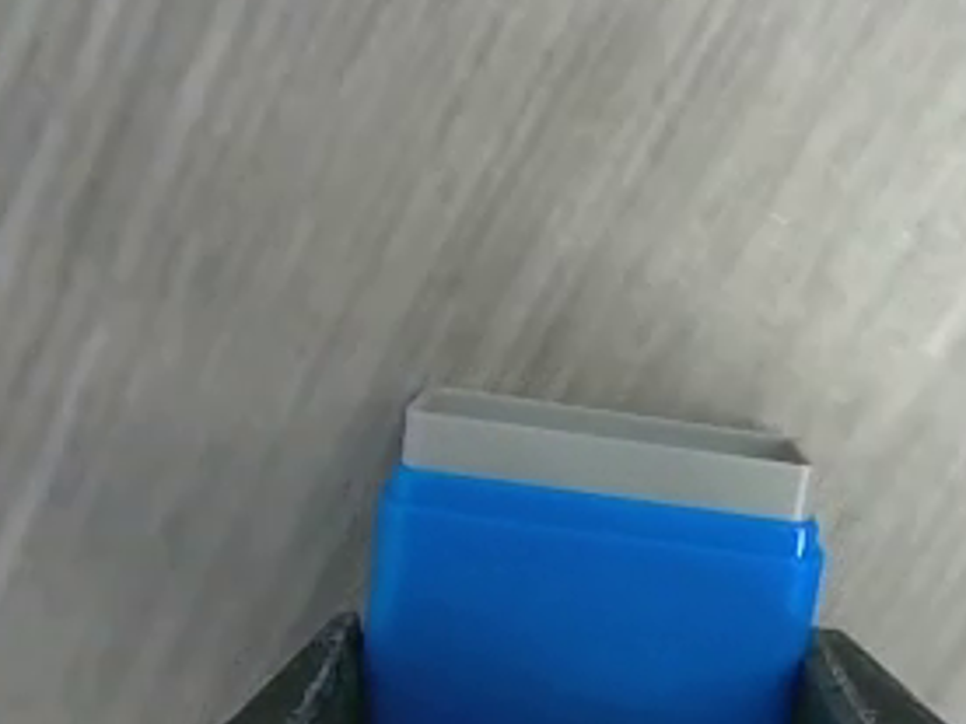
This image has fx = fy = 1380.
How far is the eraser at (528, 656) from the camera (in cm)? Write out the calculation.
Actual size ≈ 4.1 cm
Edges: (370, 635), (793, 693)
Apparent size = √((793 - 370)² + (693 - 635)²) = 427 px
Depth = focal length × actual size / apparent size = 1380 × 4.1 / 427 = 13.3 cm
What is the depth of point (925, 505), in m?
0.15
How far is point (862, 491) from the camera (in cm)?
15.0
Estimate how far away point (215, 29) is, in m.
0.14
